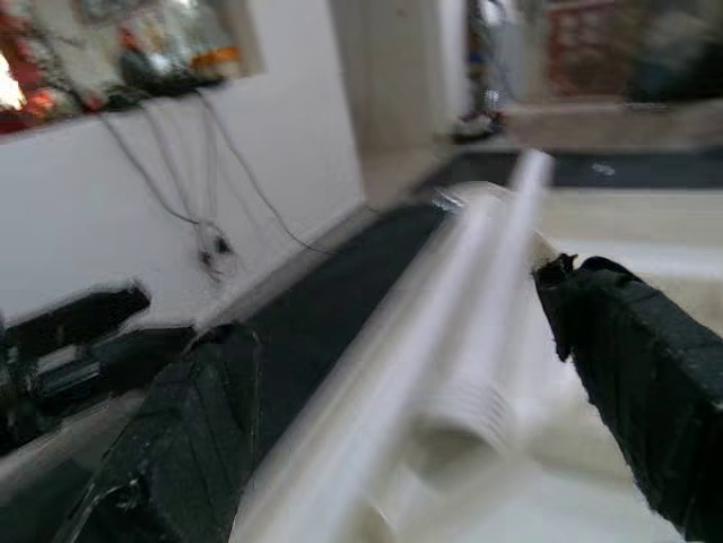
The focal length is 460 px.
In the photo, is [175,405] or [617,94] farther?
[617,94]

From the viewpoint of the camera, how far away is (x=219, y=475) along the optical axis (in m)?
0.074

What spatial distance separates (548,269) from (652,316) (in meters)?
0.032

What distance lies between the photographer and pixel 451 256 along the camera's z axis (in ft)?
1.133

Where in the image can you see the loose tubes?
[476,295]

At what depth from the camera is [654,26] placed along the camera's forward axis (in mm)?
867

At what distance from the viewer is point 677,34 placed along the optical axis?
85.7cm

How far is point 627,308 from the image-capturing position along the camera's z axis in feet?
0.247

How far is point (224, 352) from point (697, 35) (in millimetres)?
1094

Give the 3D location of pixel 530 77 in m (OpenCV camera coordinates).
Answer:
(0.369, -0.412, 1.002)

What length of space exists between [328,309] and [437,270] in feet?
0.342

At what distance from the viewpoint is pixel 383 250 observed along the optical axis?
46.5 cm

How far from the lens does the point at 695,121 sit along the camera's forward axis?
2.878 feet

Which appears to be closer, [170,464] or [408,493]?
[170,464]

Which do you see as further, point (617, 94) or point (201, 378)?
point (617, 94)

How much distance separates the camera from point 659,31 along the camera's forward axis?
2.840 feet

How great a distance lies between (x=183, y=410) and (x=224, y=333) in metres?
0.025

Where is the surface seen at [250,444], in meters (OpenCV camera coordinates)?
(-0.022, 0.034, 0.088)
